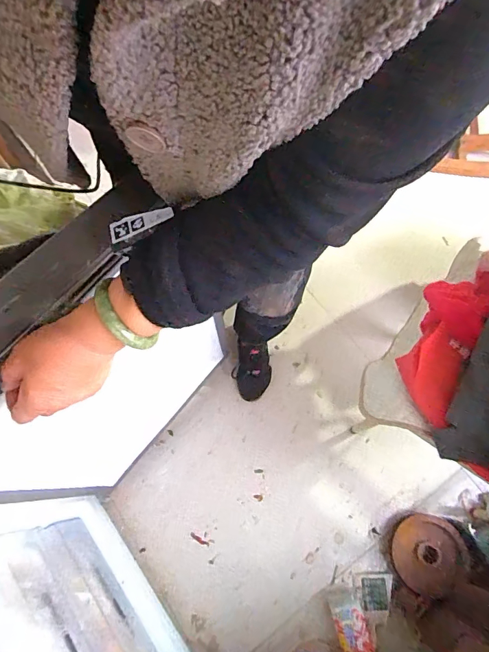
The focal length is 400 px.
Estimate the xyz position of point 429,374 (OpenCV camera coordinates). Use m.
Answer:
(0.312, 0.082, 0.668)

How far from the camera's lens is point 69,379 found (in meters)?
0.37

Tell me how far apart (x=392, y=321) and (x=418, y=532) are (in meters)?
0.57

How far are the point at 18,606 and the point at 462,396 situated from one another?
719mm

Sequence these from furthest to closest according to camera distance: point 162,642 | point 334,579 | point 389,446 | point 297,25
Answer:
point 389,446, point 334,579, point 162,642, point 297,25

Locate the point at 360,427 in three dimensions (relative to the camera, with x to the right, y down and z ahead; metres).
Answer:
(0.303, 0.265, 1.032)

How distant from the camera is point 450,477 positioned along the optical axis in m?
1.01

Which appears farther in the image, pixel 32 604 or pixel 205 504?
pixel 205 504

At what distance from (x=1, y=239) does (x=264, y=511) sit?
83.0 centimetres

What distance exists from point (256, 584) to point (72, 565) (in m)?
0.43

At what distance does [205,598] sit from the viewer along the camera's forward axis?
3.038 feet

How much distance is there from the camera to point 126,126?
0.23m

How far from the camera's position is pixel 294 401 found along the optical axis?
1084mm

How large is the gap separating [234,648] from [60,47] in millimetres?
1106

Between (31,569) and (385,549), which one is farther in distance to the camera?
(385,549)

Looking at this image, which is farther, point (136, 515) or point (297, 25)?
point (136, 515)

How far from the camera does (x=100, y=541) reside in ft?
2.94

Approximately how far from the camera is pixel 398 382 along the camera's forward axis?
71.3 cm

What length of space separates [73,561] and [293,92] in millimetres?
885

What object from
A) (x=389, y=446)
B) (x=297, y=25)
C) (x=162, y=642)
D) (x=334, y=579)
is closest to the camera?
(x=297, y=25)

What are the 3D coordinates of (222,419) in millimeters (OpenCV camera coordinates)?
(-59, 255, 1078)

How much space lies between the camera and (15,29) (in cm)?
18.2

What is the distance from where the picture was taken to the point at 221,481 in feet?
3.35
